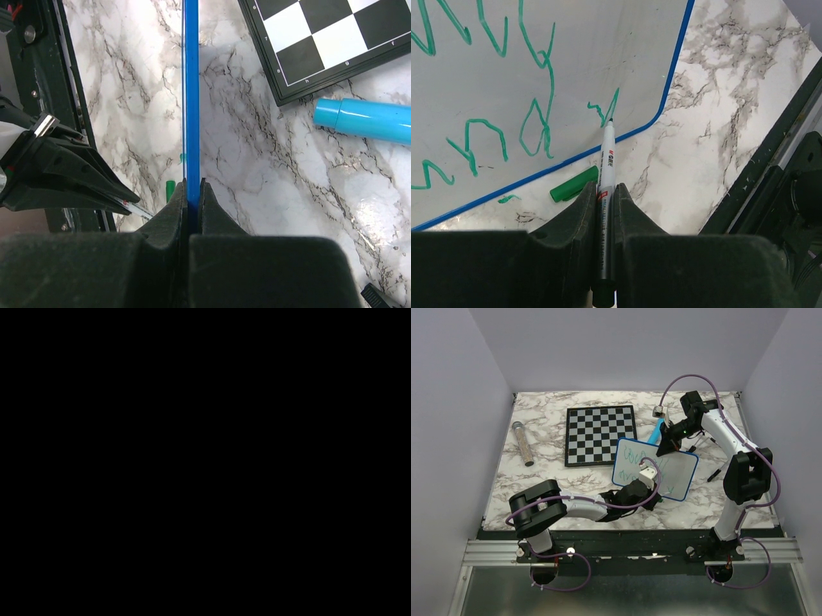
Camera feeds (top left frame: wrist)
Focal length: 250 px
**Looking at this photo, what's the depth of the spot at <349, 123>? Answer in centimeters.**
~21.8 centimeters

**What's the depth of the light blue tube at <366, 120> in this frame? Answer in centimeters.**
~21.2 centimeters

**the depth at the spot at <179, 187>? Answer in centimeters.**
~13.3 centimeters

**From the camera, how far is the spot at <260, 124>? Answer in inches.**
~11.0 inches

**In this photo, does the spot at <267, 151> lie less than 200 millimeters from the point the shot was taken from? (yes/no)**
No

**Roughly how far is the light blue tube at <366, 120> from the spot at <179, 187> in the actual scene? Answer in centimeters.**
~17.5 centimeters

